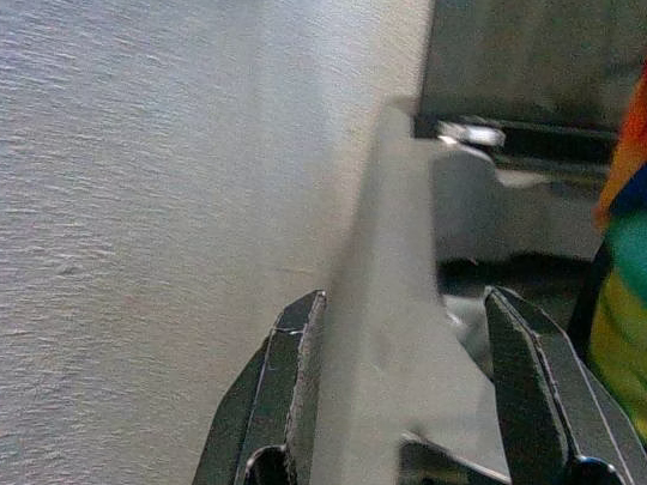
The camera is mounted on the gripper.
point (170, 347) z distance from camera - 13.5 in
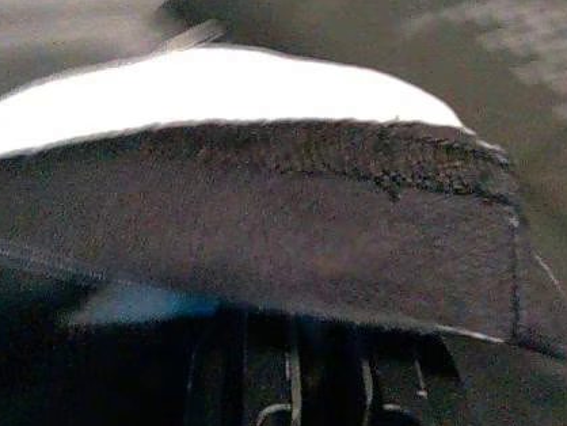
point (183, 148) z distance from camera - 2.8 in
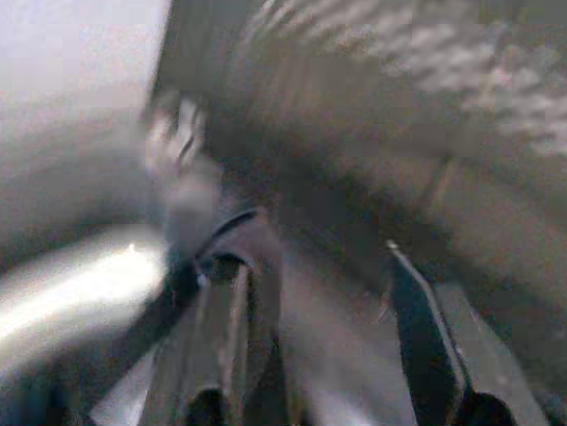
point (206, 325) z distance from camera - 3.1 in
